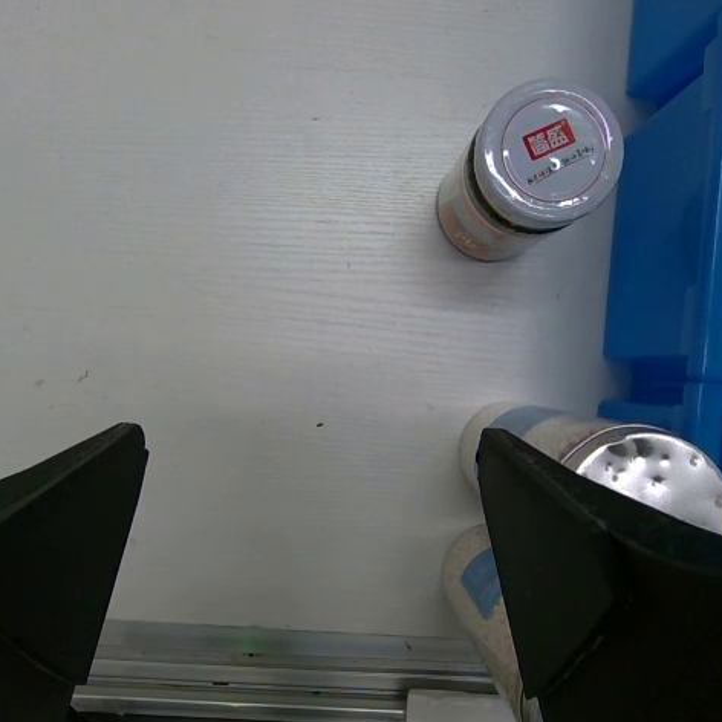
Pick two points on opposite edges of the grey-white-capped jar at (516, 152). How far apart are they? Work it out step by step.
True span ≈ 5.7 cm
Edges: (492, 111), (561, 228)
Span in the image = sqrt((561 - 492)^2 + (228 - 111)^2) = 136 px
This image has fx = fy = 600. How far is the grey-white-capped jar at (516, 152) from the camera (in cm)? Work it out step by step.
Depth = focal length * true span / span in the image = 600 * 5.7 / 136 = 25.1 cm
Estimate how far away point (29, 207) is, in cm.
34.1
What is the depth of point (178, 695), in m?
0.35
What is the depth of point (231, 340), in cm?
34.3
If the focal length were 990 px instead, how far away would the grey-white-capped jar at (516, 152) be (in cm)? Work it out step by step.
Depth = focal length * true span / span in the image = 990 * 5.7 / 136 = 41.5 cm
